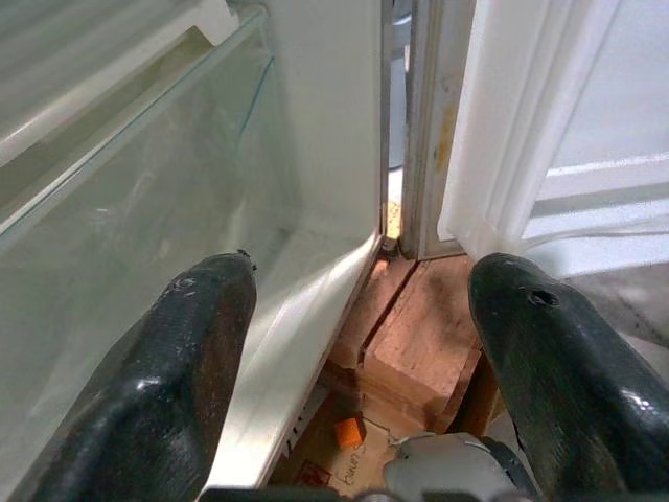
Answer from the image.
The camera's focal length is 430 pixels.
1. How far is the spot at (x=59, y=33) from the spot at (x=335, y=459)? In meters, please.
0.506
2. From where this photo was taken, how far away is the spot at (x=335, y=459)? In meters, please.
0.526
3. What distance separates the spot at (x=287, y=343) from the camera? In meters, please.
0.364
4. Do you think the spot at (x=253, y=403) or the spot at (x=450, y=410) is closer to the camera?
spot at (x=253, y=403)
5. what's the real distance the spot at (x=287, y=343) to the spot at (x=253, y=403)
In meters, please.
0.056
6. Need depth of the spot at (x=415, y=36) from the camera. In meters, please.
0.271
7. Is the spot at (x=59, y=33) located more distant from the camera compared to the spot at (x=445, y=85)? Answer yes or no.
No.
